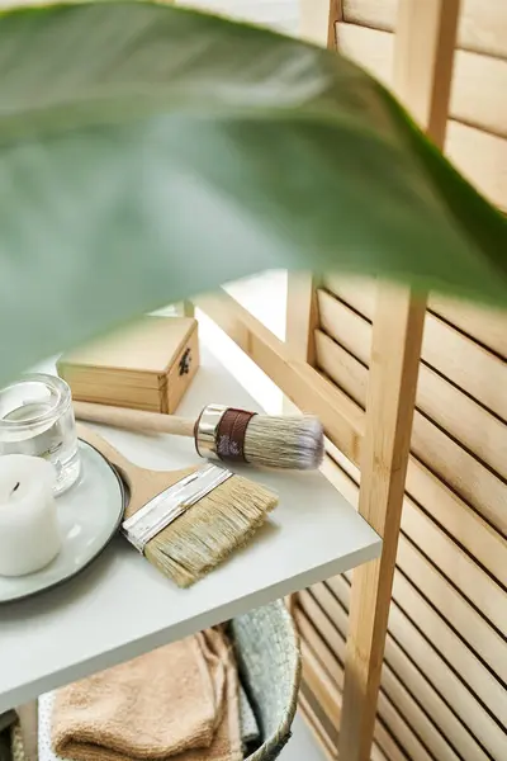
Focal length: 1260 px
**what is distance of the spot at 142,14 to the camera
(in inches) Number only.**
19.0

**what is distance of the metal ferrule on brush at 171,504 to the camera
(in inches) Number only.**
41.0

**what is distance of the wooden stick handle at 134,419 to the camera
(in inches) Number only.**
44.6

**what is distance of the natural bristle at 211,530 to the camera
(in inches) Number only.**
40.1

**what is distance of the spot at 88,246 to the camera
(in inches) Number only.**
17.9

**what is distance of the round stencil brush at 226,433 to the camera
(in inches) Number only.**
42.6

